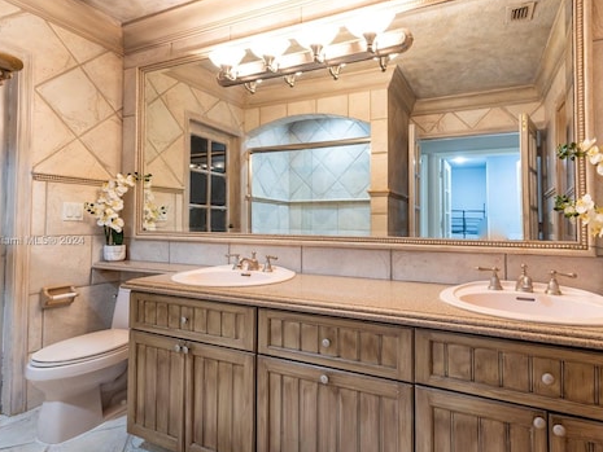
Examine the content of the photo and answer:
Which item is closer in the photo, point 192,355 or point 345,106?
point 192,355

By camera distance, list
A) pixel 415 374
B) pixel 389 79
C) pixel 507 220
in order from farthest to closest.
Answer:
pixel 389 79 > pixel 507 220 > pixel 415 374

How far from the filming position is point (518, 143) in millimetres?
1541

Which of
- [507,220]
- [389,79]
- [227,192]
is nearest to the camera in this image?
[507,220]

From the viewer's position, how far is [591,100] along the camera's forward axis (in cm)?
138

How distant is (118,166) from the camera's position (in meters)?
2.74

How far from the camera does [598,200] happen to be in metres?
1.36

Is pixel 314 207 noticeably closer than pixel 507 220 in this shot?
No

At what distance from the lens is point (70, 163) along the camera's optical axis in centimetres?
245

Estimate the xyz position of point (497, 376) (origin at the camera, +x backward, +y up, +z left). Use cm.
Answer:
(-102, -44, -58)

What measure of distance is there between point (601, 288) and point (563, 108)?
756 mm

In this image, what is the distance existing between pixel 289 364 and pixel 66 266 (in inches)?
70.5

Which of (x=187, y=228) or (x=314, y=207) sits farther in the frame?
(x=187, y=228)

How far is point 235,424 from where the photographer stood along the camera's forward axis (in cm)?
147

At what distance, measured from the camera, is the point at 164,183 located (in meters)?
2.61

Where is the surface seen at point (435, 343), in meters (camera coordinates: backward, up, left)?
(-1.12, -0.37, -0.43)

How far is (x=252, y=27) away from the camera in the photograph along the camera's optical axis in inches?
88.6

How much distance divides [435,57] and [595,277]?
1.21 metres

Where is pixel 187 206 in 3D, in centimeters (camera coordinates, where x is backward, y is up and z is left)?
(-250, 12, 74)

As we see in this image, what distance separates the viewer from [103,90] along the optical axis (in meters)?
2.66

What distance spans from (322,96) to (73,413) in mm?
2121

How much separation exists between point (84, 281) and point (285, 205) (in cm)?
146

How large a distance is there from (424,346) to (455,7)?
5.02 ft
